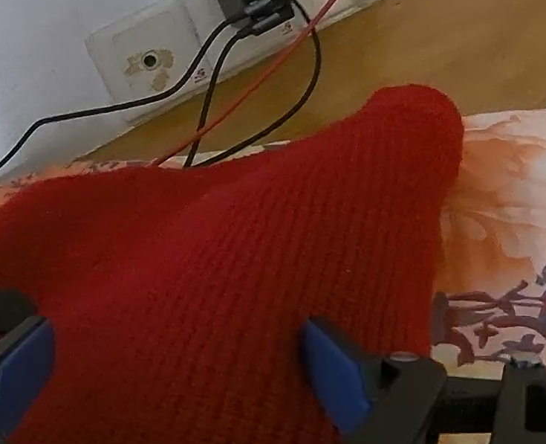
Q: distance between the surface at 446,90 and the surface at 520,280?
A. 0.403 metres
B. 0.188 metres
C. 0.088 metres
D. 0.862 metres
B
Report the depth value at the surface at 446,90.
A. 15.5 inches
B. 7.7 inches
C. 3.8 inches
A
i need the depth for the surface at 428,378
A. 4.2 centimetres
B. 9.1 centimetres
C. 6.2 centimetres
B
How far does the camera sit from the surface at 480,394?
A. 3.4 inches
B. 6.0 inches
A
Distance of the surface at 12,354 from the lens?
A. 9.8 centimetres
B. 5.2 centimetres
A
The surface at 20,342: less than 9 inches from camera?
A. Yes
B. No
A
